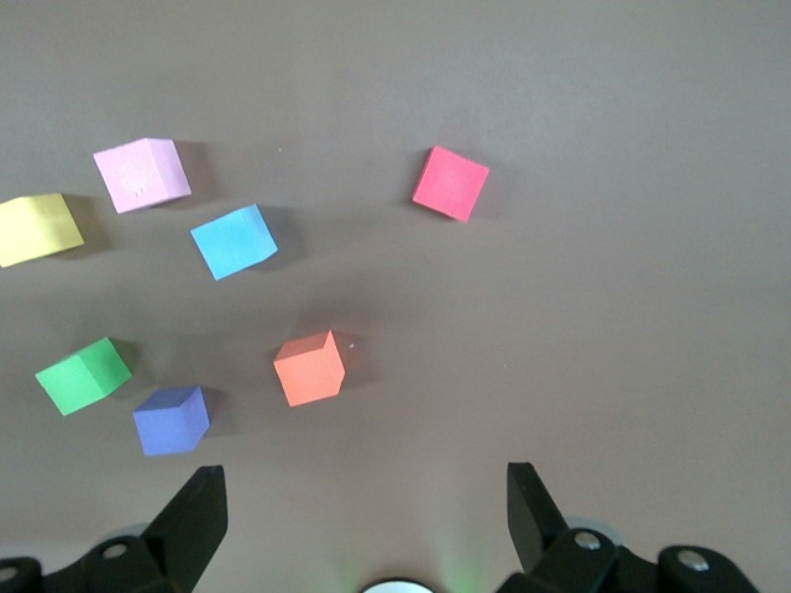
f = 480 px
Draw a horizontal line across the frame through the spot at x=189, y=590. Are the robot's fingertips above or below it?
above
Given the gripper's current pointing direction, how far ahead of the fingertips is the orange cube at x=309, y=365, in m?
0.379
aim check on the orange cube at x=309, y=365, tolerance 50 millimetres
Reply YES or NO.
NO
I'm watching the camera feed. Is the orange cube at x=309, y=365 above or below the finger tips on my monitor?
above
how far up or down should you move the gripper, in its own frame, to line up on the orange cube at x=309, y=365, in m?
down 0.060
